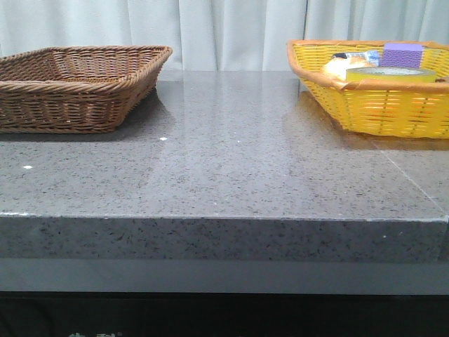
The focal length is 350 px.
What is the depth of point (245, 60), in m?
0.837
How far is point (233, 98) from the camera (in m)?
0.859
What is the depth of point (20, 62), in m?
0.561
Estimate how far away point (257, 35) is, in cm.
82.4
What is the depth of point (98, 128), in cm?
40.4
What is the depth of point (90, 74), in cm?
66.3
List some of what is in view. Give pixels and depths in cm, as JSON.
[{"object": "white orange plush toy", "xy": [336, 67], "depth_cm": 58.3}, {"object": "purple sponge block", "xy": [392, 55], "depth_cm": 59.2}, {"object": "yellow wicker basket", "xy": [412, 108], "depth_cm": 34.4}, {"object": "brown wicker basket", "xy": [51, 89], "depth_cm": 35.2}, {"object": "blue snack packet", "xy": [371, 57], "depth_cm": 63.5}, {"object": "white curtain", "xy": [200, 35], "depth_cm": 80.0}]
